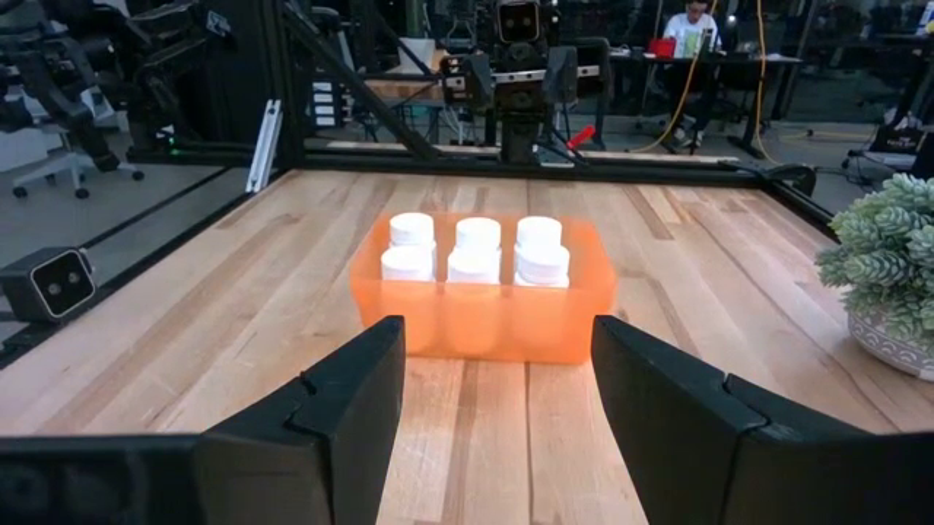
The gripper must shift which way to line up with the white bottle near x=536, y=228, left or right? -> right
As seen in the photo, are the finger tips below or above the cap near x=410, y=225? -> below
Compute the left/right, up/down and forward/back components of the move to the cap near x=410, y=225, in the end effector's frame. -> left 5.0 centimeters; down 4.1 centimeters; forward 23.7 centimeters
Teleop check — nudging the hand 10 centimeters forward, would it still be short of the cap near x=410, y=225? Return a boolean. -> true
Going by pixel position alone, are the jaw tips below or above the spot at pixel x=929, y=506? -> above
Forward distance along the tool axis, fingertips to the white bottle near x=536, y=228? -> 24.6 centimeters
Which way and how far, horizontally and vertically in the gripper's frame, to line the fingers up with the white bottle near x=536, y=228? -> right 4.3 centimeters; down 4.6 centimeters
